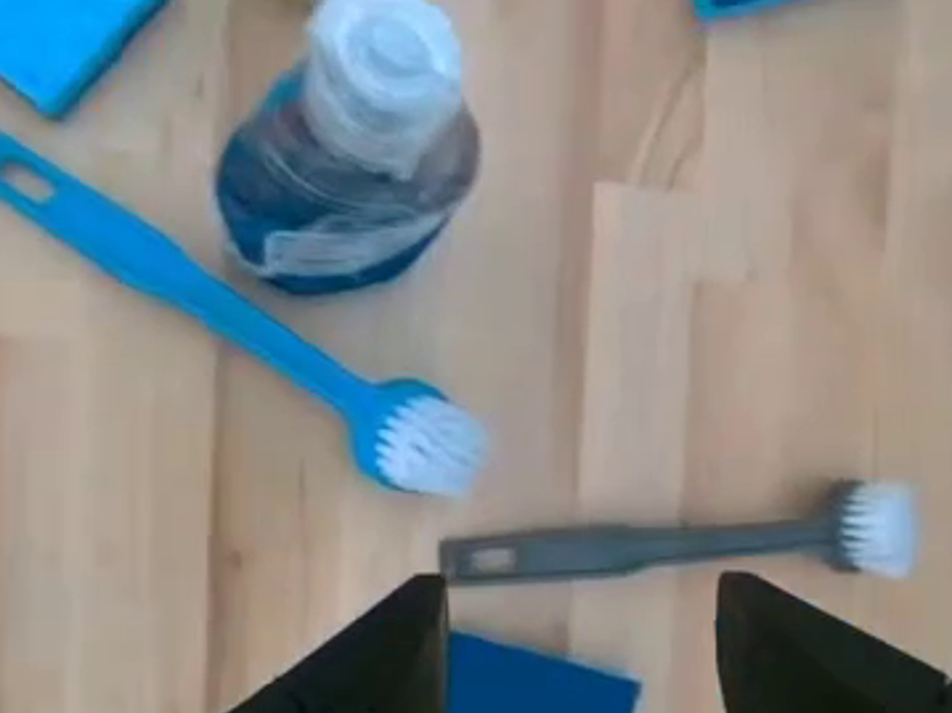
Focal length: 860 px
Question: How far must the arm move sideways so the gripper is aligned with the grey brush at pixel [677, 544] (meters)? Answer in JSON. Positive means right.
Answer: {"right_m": 0.055}

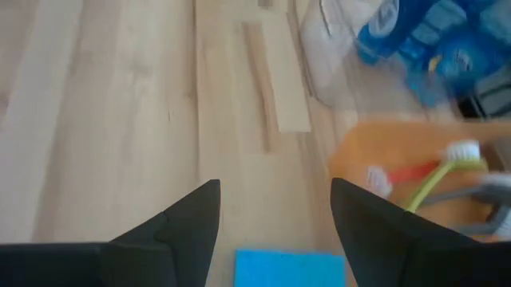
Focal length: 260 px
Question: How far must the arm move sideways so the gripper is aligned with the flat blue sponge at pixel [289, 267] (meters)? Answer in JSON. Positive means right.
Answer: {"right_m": 0.022}

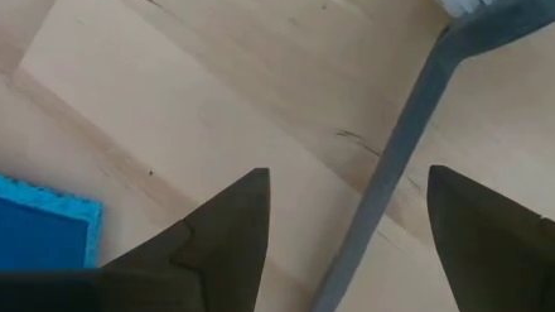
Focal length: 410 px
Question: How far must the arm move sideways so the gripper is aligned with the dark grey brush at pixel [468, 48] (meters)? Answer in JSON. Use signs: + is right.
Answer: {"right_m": 0.025}

